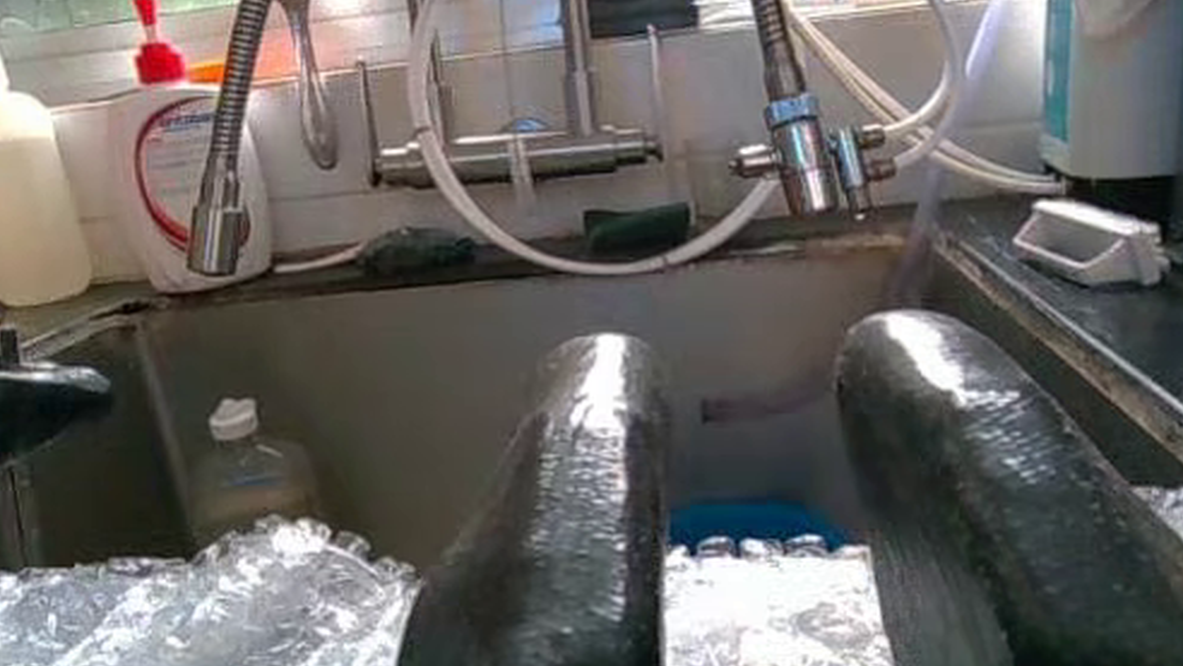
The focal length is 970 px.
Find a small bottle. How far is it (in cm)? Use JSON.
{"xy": [253, 477], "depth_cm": 60.3}
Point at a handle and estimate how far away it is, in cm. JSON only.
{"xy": [320, 140], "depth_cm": 66.4}
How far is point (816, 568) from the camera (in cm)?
17.5
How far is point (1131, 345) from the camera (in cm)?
33.5
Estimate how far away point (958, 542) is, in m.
0.065
